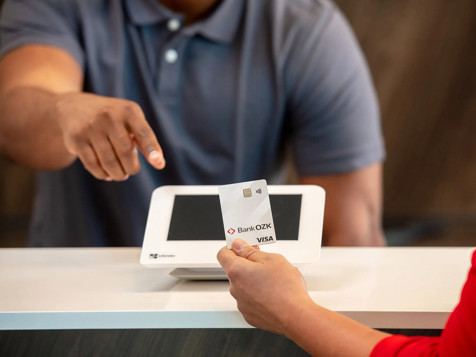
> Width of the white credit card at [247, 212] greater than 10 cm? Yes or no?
No.
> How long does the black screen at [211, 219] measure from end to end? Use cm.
15.8
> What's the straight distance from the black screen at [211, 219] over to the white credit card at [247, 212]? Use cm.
10.5
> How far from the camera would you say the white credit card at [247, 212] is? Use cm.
86.9
